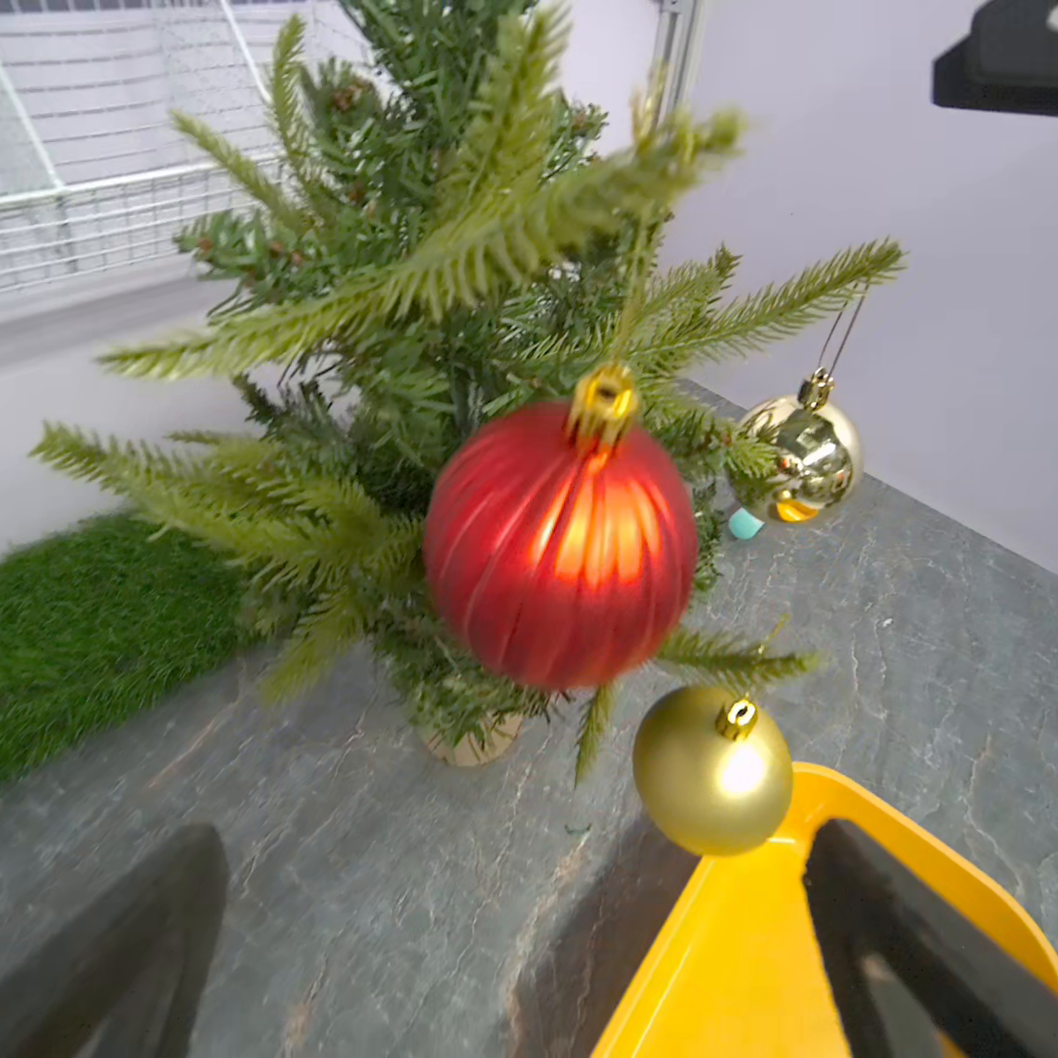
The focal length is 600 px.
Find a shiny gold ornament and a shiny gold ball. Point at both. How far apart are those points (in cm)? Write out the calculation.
Shiny gold ornament: pixel (815, 435), depth ≈ 26.3 cm
Shiny gold ball: pixel (715, 769), depth ≈ 19.2 cm
Offset across the image ≈ 13.1 cm
Depth offset = 26.3 - 19.2 = 7.1 cm
Total distance = √(offset across the image² + depth offset²) = √(13.1² + 7.1²) = 14.9 cm
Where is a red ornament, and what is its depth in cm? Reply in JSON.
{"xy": [562, 545], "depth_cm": 9.2}
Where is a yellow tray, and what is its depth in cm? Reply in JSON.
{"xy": [726, 994], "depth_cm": 32.5}
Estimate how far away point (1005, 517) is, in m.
0.611
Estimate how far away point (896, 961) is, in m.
0.075
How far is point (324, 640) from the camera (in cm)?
22.7
